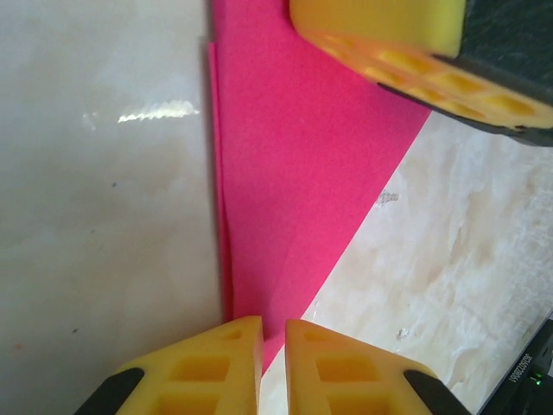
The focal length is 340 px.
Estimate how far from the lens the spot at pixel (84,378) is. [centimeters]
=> Roughly 6.9cm
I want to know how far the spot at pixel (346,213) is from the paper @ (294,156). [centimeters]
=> Roughly 3.0cm
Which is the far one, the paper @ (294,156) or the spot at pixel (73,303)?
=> The paper @ (294,156)
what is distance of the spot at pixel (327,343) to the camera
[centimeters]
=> Roughly 7.5cm
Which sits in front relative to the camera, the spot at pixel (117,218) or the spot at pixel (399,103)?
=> The spot at pixel (117,218)
